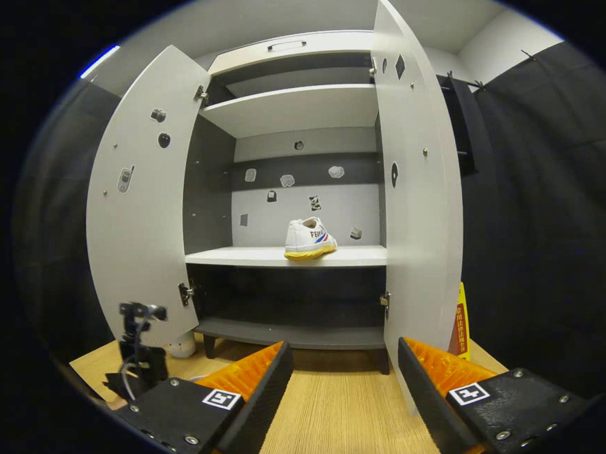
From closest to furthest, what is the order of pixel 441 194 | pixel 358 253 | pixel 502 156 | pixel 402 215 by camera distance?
pixel 441 194 → pixel 402 215 → pixel 358 253 → pixel 502 156

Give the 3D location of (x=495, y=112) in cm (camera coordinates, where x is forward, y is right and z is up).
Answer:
(62.4, 87.4, 66.1)

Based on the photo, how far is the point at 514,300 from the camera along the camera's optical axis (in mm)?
552

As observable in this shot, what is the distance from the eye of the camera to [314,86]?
0.444m

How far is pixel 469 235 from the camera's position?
71.5 cm

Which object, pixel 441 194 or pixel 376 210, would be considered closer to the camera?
pixel 441 194

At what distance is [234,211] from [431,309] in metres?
0.714

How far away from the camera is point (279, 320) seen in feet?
1.717

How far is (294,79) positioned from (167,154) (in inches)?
18.92

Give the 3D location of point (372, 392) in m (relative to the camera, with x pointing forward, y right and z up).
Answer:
(0.335, 0.131, -0.403)

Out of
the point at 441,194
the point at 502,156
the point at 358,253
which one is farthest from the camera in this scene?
the point at 502,156

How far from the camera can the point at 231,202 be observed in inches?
29.61

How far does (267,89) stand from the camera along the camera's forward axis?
0.640 metres

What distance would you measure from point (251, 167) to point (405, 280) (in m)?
0.660

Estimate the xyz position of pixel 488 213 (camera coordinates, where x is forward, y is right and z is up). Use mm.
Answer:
(688, 757, 78)

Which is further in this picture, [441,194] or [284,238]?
[284,238]

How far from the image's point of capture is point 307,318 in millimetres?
531

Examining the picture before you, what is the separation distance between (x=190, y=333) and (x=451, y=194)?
64.6 cm

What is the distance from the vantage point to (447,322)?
0.455 feet

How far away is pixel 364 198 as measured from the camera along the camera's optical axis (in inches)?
26.78

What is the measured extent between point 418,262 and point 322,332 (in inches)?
13.45

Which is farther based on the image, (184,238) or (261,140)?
(261,140)

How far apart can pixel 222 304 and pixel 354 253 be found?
444 mm
